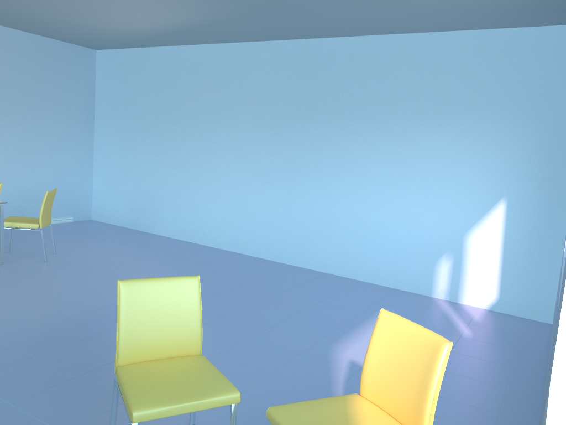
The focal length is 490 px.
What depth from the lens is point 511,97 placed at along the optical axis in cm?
435

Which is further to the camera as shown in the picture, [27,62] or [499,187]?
[27,62]

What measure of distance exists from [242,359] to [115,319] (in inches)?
42.2

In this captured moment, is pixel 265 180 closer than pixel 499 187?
No

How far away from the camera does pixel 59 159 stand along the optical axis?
686 centimetres

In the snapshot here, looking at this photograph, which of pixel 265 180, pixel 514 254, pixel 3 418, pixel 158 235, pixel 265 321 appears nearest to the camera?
pixel 3 418

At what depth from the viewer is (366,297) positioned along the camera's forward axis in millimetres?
4436

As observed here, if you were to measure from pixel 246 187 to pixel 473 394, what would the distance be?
363 centimetres

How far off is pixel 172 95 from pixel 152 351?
4885 millimetres

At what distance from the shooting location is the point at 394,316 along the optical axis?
5.91 feet

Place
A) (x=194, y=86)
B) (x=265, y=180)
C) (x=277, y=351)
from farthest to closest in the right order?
(x=194, y=86)
(x=265, y=180)
(x=277, y=351)

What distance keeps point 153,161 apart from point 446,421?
17.1 ft

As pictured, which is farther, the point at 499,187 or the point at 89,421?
the point at 499,187

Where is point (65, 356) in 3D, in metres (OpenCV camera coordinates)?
(-1.25, 0.83, 2.81)

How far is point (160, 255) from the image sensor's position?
215 inches

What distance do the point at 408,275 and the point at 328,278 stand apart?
0.80 metres

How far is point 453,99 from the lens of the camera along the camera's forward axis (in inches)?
181

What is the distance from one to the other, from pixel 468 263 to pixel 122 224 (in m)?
4.78

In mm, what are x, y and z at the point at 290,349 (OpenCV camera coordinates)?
(48, 881, 3158)

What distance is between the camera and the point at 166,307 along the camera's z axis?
2.04 meters

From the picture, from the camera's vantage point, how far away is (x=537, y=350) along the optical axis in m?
3.47

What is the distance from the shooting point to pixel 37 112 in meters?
6.49

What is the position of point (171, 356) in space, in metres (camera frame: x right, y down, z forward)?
(-0.47, 0.61, 2.06)
